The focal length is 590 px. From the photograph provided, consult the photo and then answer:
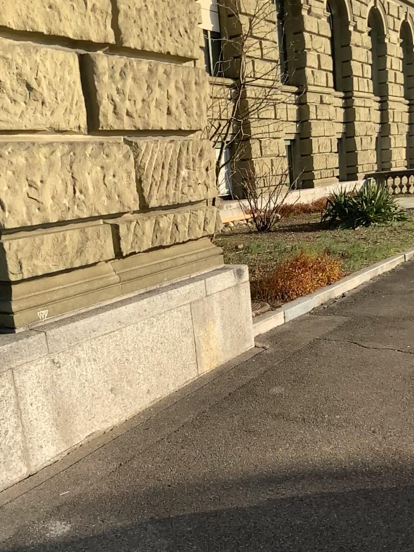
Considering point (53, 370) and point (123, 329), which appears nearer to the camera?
point (53, 370)

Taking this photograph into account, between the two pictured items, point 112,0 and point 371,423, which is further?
point 112,0

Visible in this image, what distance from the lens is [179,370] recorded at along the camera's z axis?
415 centimetres

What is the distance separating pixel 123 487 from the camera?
9.38ft

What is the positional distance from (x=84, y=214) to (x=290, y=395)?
5.67ft

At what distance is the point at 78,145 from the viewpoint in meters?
3.53

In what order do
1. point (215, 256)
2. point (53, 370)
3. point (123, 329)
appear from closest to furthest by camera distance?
1. point (53, 370)
2. point (123, 329)
3. point (215, 256)

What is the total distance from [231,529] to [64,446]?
123 cm

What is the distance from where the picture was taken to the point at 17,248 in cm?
318

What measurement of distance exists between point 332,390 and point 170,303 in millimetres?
1213

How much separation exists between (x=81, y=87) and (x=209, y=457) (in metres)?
2.26

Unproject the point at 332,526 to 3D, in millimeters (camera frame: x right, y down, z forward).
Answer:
(520, 1041, 2410)

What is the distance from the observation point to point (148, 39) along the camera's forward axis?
399cm

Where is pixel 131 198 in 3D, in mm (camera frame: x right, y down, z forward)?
(-493, -509, 3900)

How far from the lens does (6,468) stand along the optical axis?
9.70 feet

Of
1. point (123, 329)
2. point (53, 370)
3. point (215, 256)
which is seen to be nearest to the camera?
point (53, 370)

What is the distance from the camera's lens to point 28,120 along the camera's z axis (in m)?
3.24

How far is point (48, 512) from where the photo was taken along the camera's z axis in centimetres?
269

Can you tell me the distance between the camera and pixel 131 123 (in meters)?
3.87

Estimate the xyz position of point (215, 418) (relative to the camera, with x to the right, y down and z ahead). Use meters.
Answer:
(0.05, 0.87, 3.57)

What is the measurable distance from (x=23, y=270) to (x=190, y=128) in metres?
1.78

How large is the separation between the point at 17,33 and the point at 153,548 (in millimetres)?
2653
